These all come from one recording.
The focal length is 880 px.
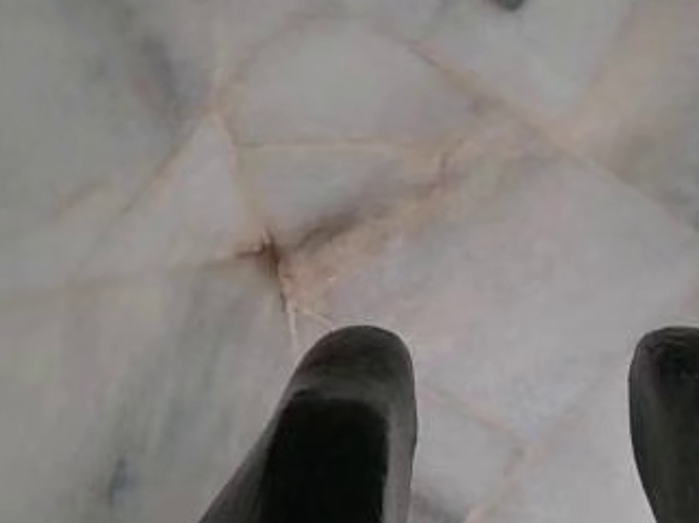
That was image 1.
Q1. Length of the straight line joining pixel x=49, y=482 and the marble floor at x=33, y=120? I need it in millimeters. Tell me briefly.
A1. Close to 312 millimetres.

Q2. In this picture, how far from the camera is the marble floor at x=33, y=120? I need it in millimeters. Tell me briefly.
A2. I'd say 782 millimetres.

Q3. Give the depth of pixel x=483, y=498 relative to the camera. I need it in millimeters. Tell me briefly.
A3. Approximately 651 millimetres.

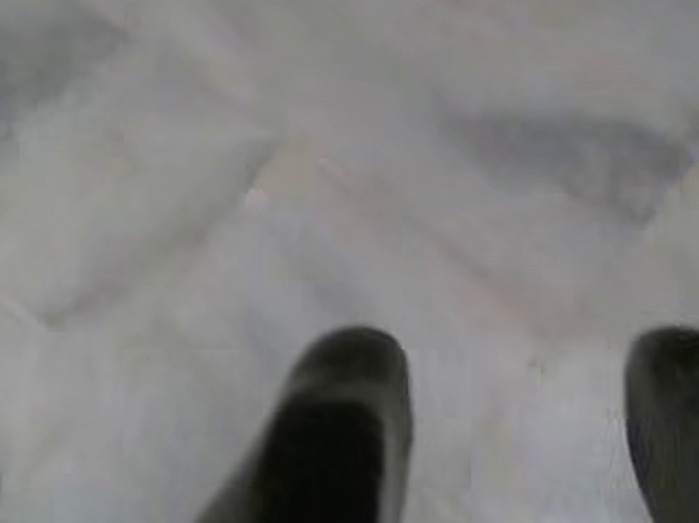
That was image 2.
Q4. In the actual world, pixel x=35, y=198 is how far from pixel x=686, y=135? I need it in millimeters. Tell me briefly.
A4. Roughly 547 millimetres.

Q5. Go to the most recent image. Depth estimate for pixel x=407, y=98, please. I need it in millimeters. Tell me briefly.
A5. Roughly 749 millimetres from the viewpoint.

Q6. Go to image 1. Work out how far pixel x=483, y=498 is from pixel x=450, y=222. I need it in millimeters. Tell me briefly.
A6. Around 221 millimetres, point to point.

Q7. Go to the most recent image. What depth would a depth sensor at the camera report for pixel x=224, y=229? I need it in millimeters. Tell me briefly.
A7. 719 millimetres from the camera.

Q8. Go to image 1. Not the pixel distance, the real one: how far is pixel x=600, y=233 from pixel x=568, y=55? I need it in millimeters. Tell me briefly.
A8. Straight line: 163 millimetres.

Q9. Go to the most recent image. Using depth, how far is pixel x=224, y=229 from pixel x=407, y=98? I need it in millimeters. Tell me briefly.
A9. They're about 189 millimetres apart.

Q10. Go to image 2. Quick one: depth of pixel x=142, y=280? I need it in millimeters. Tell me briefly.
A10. 713 millimetres from the camera.

